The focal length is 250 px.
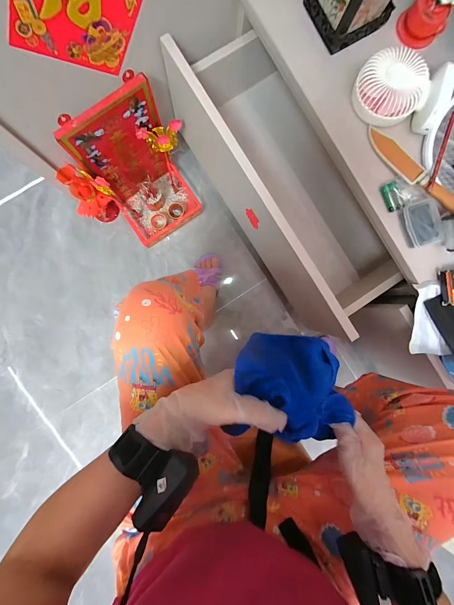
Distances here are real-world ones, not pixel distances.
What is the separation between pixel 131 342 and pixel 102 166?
0.486m

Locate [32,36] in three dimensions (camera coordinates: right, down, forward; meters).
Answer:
(-0.273, -0.374, 0.351)

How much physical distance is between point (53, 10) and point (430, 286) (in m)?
0.711

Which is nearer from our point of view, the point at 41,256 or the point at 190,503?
the point at 190,503

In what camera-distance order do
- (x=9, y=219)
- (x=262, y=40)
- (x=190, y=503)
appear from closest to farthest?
1. (x=190, y=503)
2. (x=262, y=40)
3. (x=9, y=219)

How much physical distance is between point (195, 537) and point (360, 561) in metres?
0.197

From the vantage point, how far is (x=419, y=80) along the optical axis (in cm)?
39.7

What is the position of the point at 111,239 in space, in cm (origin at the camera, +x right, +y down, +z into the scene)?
(-35.3, -19.4, 76.3)

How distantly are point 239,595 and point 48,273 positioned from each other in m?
0.852

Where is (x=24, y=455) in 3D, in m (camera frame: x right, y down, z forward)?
(-0.619, 0.470, 0.765)

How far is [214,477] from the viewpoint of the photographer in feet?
1.289

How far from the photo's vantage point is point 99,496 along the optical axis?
0.267 metres

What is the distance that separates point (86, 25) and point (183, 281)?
0.410 meters

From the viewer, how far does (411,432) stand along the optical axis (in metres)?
0.380

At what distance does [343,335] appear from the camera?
483 millimetres

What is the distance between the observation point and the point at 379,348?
56.7 centimetres

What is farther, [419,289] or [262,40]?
[262,40]

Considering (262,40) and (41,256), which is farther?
(41,256)

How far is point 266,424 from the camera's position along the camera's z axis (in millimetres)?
230

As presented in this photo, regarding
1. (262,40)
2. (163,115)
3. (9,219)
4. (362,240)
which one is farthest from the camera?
(9,219)

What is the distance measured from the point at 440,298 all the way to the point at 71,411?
960 millimetres

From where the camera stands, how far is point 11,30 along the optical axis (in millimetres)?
336

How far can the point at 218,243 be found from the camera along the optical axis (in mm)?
789
